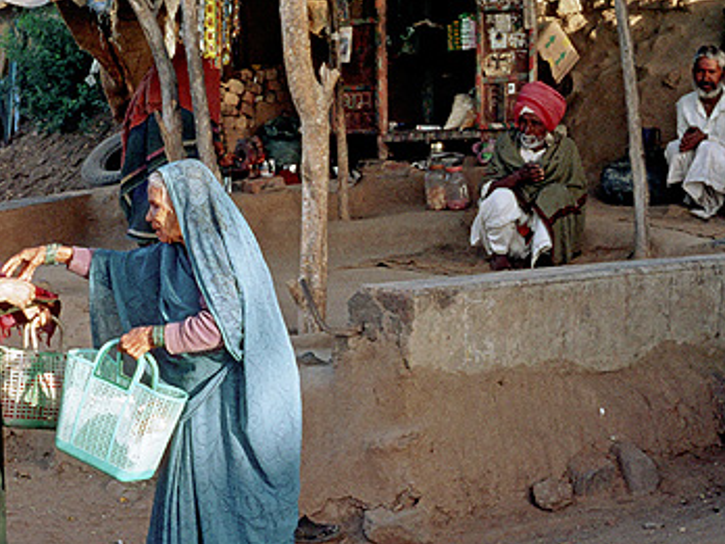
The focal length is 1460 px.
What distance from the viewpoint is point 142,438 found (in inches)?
159

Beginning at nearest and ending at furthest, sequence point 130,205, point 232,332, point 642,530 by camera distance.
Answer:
1. point 232,332
2. point 642,530
3. point 130,205

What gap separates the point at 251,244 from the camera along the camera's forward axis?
162 inches

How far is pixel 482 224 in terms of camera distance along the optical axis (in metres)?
8.83

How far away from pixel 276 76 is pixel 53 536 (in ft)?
22.8

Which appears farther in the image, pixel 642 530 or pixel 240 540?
pixel 642 530

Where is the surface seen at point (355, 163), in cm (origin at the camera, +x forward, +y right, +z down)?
(1104, -6, -82)

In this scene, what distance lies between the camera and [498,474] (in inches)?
236

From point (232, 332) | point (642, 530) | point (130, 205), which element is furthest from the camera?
point (130, 205)

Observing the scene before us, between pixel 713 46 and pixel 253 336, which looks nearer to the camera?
pixel 253 336

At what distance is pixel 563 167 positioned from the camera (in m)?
8.62

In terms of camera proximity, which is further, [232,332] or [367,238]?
[367,238]

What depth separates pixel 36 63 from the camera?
16184 mm

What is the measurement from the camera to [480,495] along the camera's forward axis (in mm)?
5959

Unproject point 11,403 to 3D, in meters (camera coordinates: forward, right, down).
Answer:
(4.37, -1.06, 0.40)

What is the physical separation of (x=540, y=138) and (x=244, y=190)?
2616 mm

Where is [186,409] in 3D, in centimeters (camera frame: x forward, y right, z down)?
(412, -50, 39)

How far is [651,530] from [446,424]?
890 mm

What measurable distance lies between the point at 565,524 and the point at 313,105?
2136mm

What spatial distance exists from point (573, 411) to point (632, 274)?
0.65 metres

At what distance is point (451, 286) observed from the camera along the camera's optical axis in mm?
5948

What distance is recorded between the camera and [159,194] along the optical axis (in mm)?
4115

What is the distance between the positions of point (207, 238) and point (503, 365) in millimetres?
2327
